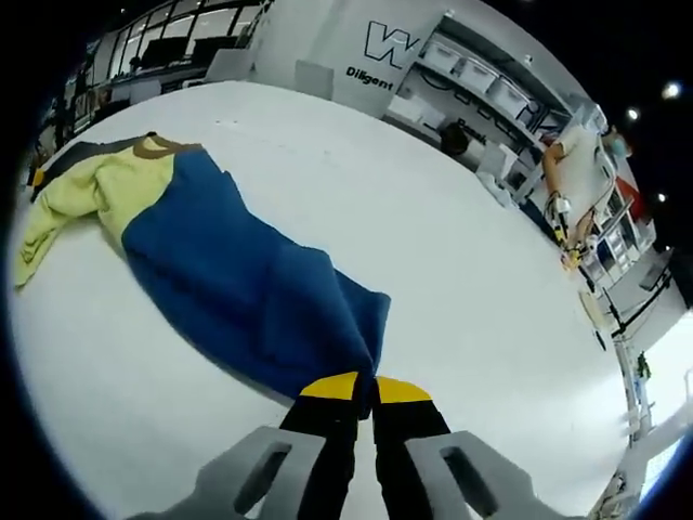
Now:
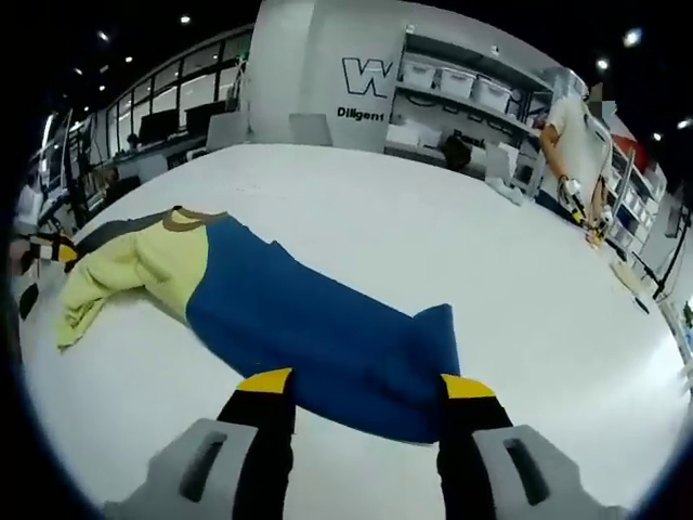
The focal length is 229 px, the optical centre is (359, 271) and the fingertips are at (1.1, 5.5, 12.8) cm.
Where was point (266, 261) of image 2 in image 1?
[218, 198]
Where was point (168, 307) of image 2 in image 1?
[111, 237]
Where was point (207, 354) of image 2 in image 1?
[137, 291]
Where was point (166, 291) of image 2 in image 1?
[111, 219]
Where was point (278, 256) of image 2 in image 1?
[230, 195]
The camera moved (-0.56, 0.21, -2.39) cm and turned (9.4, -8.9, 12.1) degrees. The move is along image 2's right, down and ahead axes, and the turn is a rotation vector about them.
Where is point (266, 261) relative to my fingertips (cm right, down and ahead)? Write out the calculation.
In image 1: (218, 198)
Lens distortion: too large to triangulate
Estimated depth ~ 22.4 cm
Right of the camera ~ -9.6 cm
Down from the camera ~ -1.0 cm
Offset = (right, down, depth) - fingertips = (-9.6, -1.0, 22.4) - (1.1, 5.5, 12.8) = (-10.7, -6.5, 9.6) cm
Between the fingers? no
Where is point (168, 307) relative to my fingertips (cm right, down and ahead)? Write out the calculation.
In image 1: (111, 237)
Lens distortion: too large to triangulate
Estimated depth ~ 15.8 cm
Right of the camera ~ -18.0 cm
Down from the camera ~ 3.3 cm
Offset = (right, down, depth) - fingertips = (-18.0, 3.3, 15.8) - (1.1, 5.5, 12.8) = (-19.1, -2.2, 3.0) cm
Between the fingers? no
